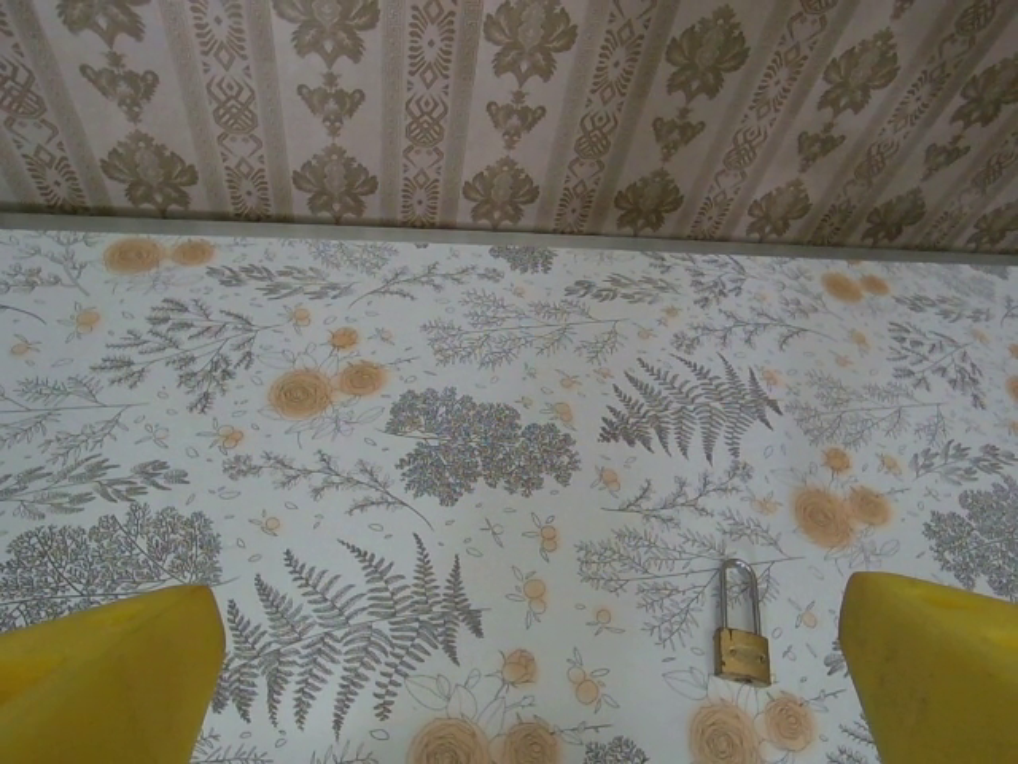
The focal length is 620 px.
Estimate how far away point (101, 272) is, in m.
0.446
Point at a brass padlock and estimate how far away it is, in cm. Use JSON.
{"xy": [740, 651], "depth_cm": 34.8}
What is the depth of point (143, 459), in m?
0.367
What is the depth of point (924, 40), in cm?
49.4
